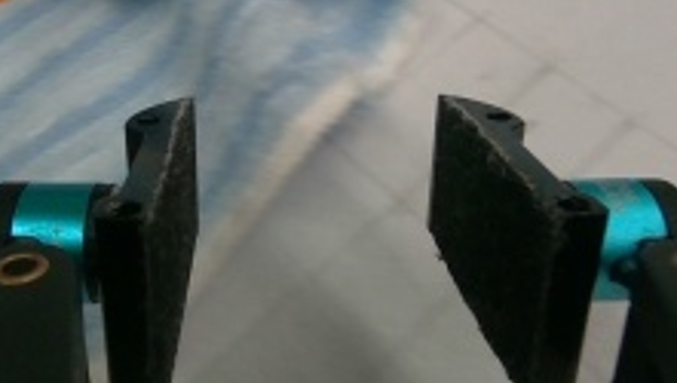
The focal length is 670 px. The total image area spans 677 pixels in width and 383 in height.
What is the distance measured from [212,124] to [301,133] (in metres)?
0.020

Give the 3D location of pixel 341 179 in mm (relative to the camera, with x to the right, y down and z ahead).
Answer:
(0, -3, 135)

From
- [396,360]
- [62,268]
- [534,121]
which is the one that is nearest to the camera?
[62,268]

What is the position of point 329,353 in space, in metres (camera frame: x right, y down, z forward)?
(-0.002, 0.028, 0.119)

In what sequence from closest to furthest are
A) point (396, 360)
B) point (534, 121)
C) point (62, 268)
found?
point (62, 268), point (396, 360), point (534, 121)

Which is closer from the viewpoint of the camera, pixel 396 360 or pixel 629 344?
pixel 629 344

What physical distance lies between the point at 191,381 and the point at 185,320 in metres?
0.011

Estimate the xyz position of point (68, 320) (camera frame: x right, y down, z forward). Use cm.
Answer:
(-2.4, 1.2, 5.8)

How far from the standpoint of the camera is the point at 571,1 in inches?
6.26

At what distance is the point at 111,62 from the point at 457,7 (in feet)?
0.270

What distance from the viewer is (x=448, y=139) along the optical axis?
9.9 centimetres

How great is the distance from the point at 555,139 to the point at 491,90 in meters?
0.017

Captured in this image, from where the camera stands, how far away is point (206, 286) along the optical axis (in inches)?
4.87

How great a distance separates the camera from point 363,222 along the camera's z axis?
131 millimetres

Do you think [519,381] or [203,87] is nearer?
[519,381]

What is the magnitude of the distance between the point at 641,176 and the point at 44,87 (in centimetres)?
12.8

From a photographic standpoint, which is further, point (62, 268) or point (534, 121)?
point (534, 121)

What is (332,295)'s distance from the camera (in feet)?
0.406

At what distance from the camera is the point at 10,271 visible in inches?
2.55

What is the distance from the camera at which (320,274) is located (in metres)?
0.126

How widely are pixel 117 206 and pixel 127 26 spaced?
0.317 ft

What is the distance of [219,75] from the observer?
0.143 meters

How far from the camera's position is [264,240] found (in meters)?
0.129
